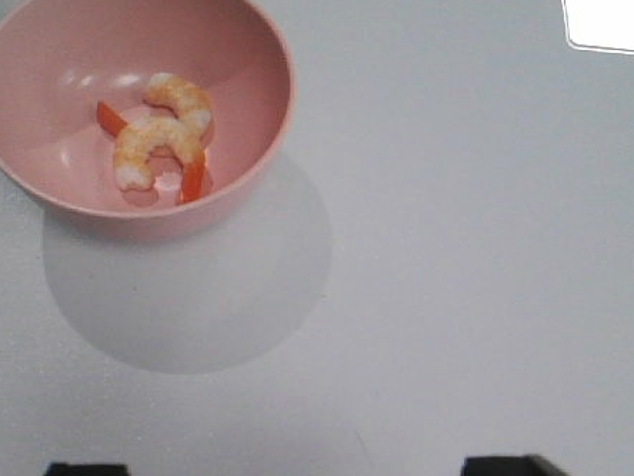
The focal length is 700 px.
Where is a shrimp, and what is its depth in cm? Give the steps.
Position in the image: (170, 92)
Opposite edges: (150, 80), (210, 119)
Apparent size = √((210 − 150)² + (119 − 80)²) = 72 px
Actual size ≈ 3.5 cm
Distance from the camera = focal length × actual size ÷ apparent size = 700 × 3.5 ÷ 72 = 34.0 cm
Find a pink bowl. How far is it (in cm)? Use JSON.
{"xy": [63, 53], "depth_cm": 32.9}
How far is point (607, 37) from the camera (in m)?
0.41
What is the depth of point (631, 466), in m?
0.31
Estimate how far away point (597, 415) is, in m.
0.32
